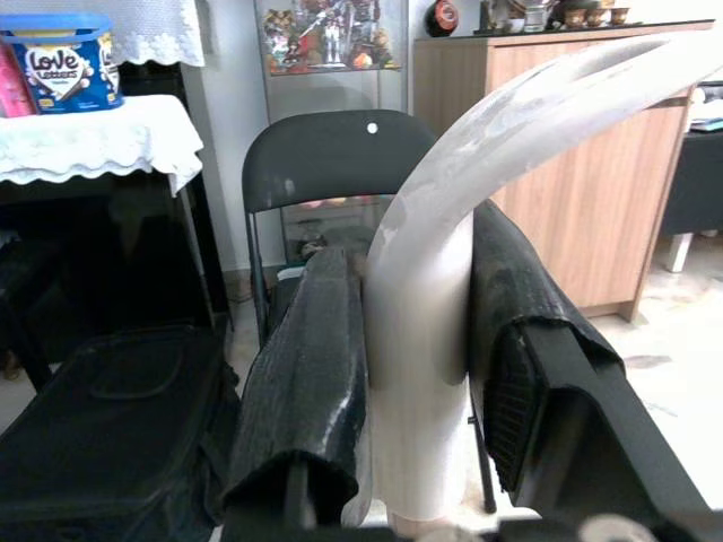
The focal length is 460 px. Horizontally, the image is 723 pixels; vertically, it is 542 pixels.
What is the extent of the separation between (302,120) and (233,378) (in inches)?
24.05

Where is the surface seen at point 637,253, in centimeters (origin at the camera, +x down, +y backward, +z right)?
(-2.5, -136.3, 82.4)

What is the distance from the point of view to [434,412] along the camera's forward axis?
0.285ft

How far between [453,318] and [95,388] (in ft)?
3.544

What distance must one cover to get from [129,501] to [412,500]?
87.0 cm

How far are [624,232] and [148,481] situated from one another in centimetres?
133.3

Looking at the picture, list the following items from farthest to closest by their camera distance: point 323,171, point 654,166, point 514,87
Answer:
point 654,166, point 323,171, point 514,87

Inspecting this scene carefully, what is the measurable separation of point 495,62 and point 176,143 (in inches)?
28.51

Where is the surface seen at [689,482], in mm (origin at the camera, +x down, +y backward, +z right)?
(37, -77, 55)

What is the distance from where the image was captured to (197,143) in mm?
1064

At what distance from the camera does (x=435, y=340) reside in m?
0.077

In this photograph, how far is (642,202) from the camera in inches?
50.86

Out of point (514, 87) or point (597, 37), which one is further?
point (597, 37)

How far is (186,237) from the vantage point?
1.135 metres

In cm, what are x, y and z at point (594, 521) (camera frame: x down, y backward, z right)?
(4.9, -8.6, 4.4)

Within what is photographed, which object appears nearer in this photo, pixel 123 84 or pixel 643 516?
pixel 643 516

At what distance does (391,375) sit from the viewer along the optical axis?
8.2 cm

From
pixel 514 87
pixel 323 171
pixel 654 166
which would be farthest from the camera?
pixel 654 166

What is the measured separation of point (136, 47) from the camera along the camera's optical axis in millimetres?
1025

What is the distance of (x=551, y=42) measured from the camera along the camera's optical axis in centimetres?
105.4

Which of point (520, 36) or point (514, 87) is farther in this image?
point (520, 36)

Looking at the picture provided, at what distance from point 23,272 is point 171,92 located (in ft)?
1.708

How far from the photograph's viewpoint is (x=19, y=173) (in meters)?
0.875
